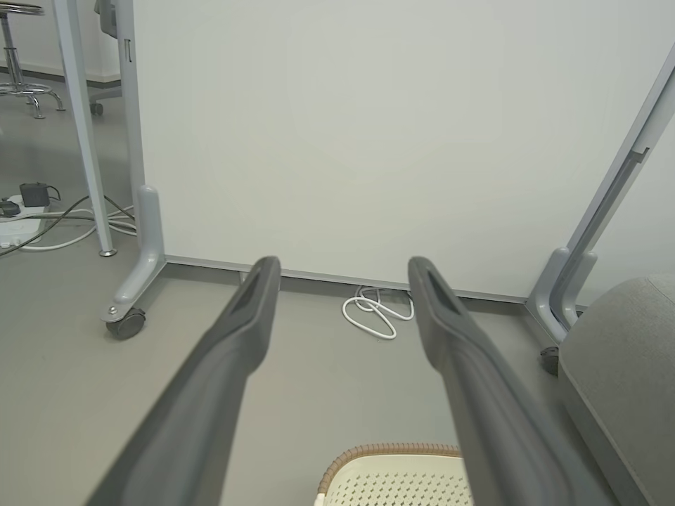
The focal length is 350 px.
How far is the spot at 62,161 beyond the spot at 298,121 as seen from the camera, in meters?
0.710 m.
How far is the spot at 101,124 beyond the spot at 659,100 as seen from the camera, in meters?
1.236 m.
How far is the spot at 250,195 beyond the spot at 261,407 as seen from the camera, in meters?
0.122 m.
What is the depth value of the spot at 497,143, in meters?
0.659 m.
How long would a straight line from the spot at 298,121 to the spot at 261,407 be, in meters?
0.517 m.
